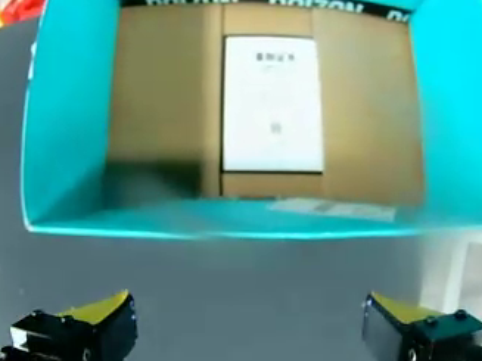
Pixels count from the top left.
Operator: Jaw opening for the single white sheet?
Robot: 11.2 centimetres
Operator: Tell me the distance from the camera to the single white sheet.
Robot: 34.5 centimetres
